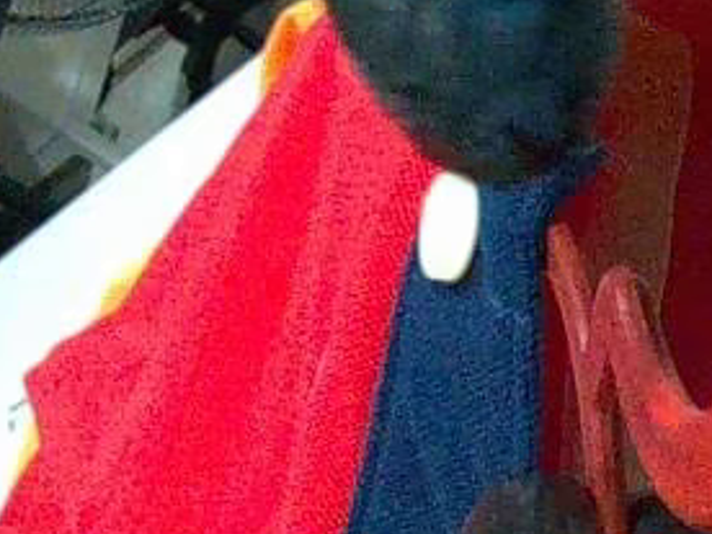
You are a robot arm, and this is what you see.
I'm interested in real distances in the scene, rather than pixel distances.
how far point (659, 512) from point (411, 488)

4.7 centimetres

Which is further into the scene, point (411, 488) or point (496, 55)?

Point (411, 488)

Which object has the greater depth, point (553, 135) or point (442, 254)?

Point (442, 254)

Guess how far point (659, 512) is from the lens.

7.6 centimetres

